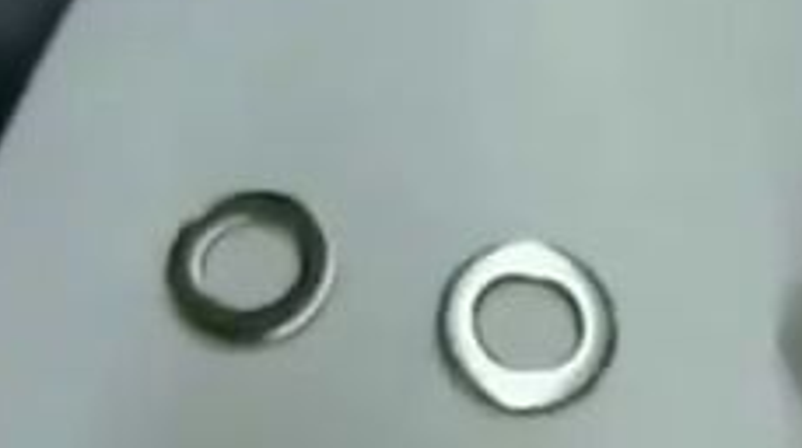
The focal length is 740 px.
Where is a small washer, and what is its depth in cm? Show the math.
Location: (523, 264)
Endpoints: (466, 265), (588, 386)
Size in pixels = √((588 − 466)² + (386 − 265)²) = 172 px
Physical size ≈ 3.5 cm
Depth = focal length × physical size / size in pixels = 740 × 3.5 / 172 = 15.1 cm
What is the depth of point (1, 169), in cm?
17.1
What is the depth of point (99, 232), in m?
0.162
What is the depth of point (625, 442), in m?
0.136
